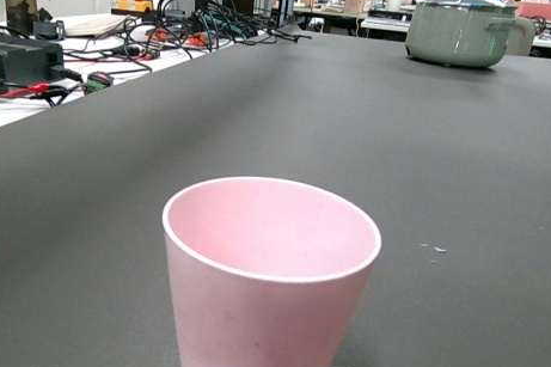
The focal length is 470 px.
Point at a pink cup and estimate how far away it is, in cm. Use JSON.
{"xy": [273, 256], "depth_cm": 20.3}
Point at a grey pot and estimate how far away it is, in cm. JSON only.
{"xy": [461, 29], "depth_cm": 110.6}
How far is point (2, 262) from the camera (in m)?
0.271
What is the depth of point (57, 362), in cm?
20.7
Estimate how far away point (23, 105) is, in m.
0.583
